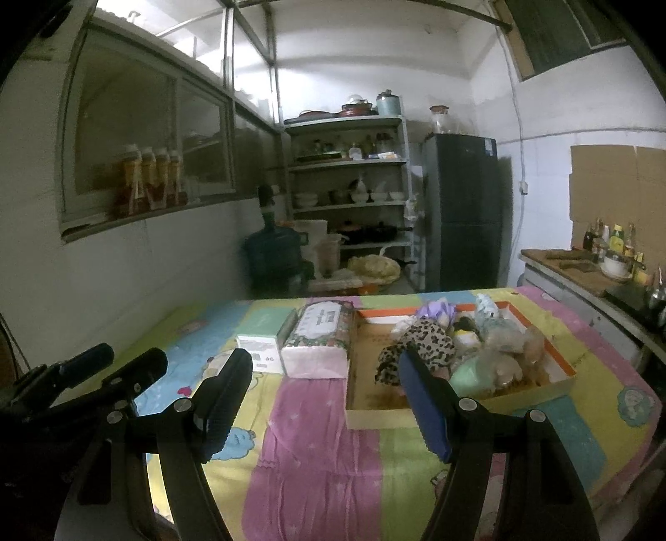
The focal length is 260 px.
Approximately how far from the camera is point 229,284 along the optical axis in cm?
98.2

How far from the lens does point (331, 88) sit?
6.335ft

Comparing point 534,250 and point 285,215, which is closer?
point 534,250

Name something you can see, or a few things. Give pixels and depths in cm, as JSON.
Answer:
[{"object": "cardboard tray", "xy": [537, 389], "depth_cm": 19.3}, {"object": "wrinkled matt cloth", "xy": [316, 436], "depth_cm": 23.9}]

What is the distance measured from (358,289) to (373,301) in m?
0.60

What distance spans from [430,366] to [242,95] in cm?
191.1

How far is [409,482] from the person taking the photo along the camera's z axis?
0.562 feet

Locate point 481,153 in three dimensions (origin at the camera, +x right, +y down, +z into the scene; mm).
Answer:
(1179, -1002, 1527)

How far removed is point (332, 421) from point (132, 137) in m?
0.84

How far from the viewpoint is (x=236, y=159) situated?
4.098 ft

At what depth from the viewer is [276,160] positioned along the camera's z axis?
6.605ft

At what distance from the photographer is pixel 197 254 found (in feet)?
2.51

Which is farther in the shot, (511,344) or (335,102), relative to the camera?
(335,102)

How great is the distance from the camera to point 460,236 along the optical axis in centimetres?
182.1

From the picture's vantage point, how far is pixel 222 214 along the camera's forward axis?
954 mm

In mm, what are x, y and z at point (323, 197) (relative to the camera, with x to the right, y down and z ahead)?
(-41, -766, 2172)

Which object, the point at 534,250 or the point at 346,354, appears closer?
the point at 346,354

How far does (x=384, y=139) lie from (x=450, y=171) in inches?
27.75
